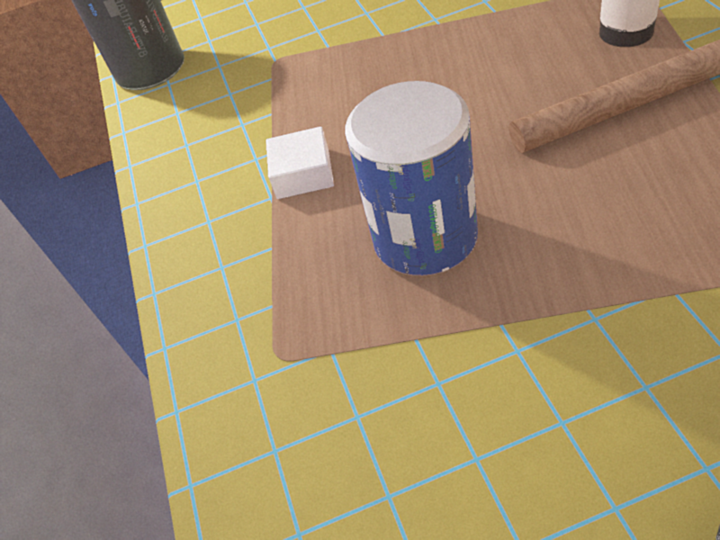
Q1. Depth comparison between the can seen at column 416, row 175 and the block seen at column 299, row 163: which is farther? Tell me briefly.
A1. The block, by depth.

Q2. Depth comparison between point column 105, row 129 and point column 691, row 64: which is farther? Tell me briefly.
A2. Point column 105, row 129, by depth.

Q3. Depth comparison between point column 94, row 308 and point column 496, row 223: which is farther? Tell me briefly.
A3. Point column 94, row 308, by depth.

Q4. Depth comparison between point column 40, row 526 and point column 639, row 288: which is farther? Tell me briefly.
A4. Point column 40, row 526, by depth.

